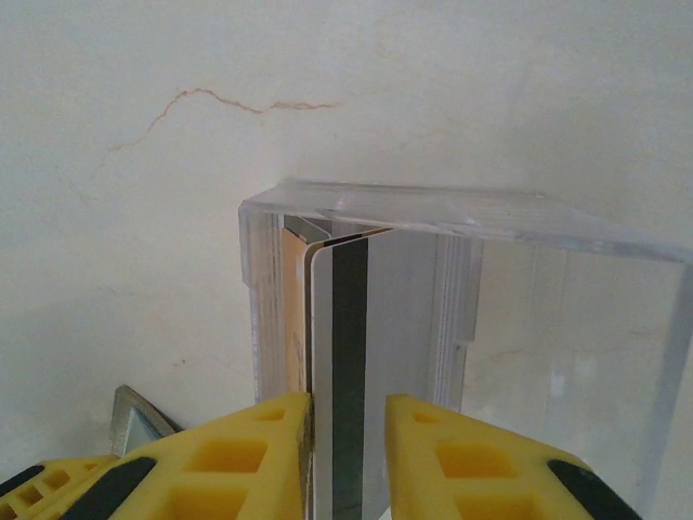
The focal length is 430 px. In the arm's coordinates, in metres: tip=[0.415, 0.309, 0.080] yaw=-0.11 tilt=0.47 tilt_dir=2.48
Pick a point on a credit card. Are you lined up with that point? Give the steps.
Credit card: at (349, 314)
Going straight down, the gripper lands at: (364, 393)
Error right in the picture ≈ -0.003 m
Error up in the picture ≈ 0.020 m
Picture right, in the arm's axes = (cos(yaw), sin(yaw)) = (cos(-0.11), sin(-0.11)) = (0.994, -0.110)
Picture up, in the arm's axes = (-sin(yaw), cos(yaw)) = (0.110, 0.994)
Move = error right · picture right + error up · picture up = -0.003 · (0.994, -0.110) + 0.020 · (0.110, 0.994) = (-0.001, 0.020) m
Goal = tip + move = (0.415, 0.309) + (-0.001, 0.020) = (0.414, 0.329) m
Length of the move = √((-0.001)² + 0.020²) = 0.02002 m
Lined up (within 0.02 m)? 0.02002 ≥ 0.02, so no
